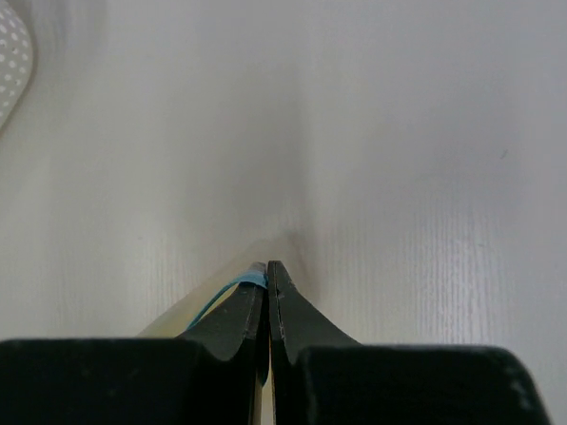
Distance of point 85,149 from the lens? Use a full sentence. The distance between the lens and point 85,149 is 31.9 cm.
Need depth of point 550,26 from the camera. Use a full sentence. Judging by eye, point 550,26 is 24.6 cm from the camera.
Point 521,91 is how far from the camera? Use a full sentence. The estimated depth of point 521,91 from the camera is 24.9 cm.
